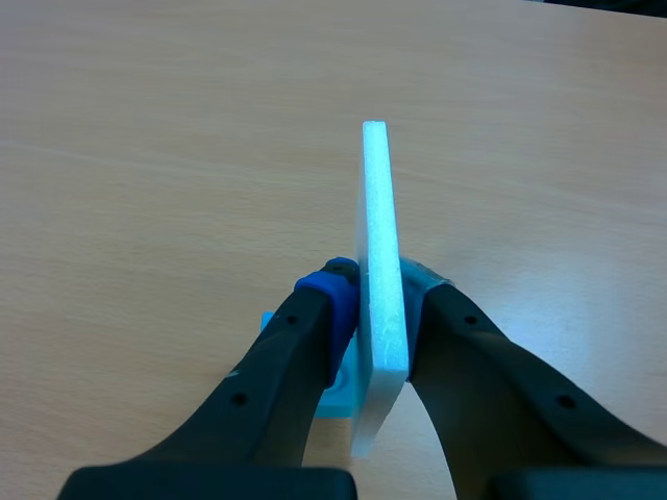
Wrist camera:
What is the depth value of point [178, 236]?
~7.6 inches.

Point [48, 444] is it farther from camera than point [616, 234]?
No.

Looking at this photo, what's the depth of point [162, 156]?
~8.8 inches.

When you look at this photo, can you tell me which of the two, point [54, 298] or point [622, 192], is positioned farther away from the camera that took it?
Point [622, 192].

